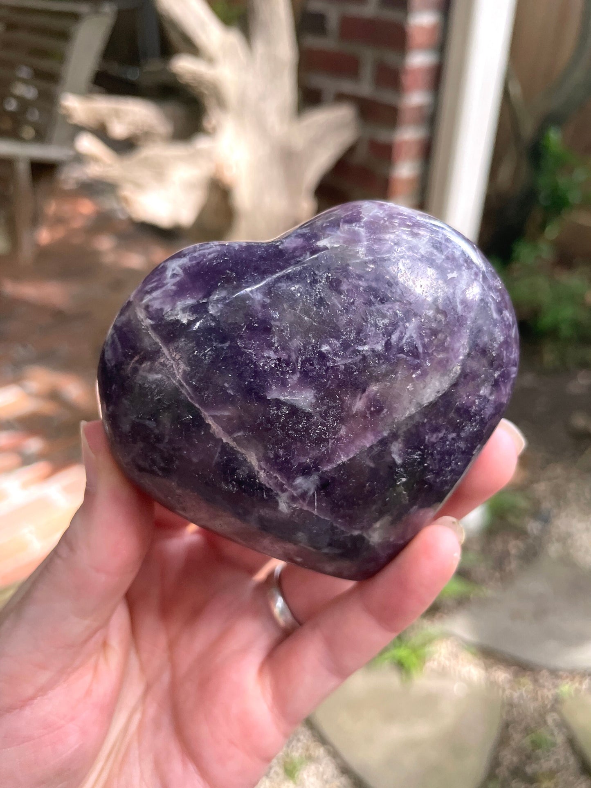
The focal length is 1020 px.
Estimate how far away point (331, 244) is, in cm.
20.9
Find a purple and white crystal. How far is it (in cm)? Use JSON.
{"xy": [313, 381], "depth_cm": 20.0}
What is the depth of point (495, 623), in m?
0.359
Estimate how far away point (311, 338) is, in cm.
20.1
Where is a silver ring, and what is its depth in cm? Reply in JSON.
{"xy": [279, 602], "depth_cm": 24.9}
